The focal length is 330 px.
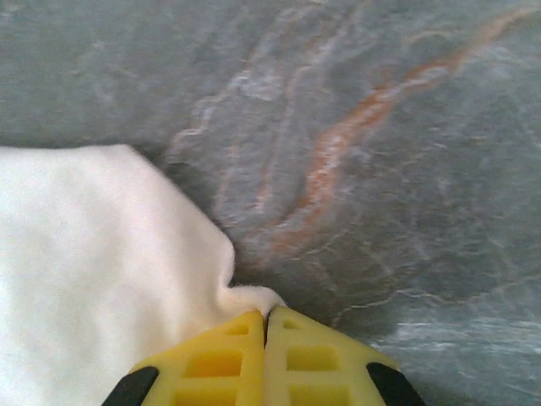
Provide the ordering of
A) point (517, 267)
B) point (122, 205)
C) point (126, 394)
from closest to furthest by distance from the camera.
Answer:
point (126, 394)
point (517, 267)
point (122, 205)

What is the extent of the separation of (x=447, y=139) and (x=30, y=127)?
125mm

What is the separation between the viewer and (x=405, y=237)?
81 mm

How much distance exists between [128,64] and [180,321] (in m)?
0.076

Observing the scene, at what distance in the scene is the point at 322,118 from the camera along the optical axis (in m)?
0.080

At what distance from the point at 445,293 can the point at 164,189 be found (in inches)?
3.15

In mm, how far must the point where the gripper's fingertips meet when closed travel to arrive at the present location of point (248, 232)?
27

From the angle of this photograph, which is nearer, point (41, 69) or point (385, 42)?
point (385, 42)

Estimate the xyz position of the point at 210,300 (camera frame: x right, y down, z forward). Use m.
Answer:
(-0.017, 0.029, 0.098)

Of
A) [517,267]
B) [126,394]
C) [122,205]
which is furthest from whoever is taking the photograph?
[122,205]

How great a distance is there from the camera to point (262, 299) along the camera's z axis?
9.4cm

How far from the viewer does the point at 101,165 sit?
10.0cm

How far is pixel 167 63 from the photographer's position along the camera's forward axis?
0.088m

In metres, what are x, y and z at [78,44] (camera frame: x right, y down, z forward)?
(-0.055, -0.046, 0.096)

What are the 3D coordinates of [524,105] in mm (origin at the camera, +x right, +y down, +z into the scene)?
(52, -20, 66)

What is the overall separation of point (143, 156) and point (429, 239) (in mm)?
81

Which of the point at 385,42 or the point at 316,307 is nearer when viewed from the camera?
the point at 385,42

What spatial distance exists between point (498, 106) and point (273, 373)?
69mm

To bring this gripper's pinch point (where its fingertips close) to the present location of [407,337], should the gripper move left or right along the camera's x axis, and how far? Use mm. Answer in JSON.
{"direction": "right", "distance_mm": 36}

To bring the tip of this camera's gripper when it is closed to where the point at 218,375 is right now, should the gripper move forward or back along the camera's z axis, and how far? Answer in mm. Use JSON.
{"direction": "back", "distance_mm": 23}

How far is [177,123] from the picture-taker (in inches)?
3.64

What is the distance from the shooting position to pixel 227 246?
0.318 feet

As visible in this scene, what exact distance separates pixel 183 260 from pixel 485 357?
0.274 ft

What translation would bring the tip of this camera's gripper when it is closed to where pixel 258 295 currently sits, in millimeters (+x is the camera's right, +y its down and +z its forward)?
(-4, -9, 1)

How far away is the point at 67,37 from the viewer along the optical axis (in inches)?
3.79

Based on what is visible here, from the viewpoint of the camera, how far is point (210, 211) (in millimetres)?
97

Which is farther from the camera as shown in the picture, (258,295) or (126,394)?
(258,295)
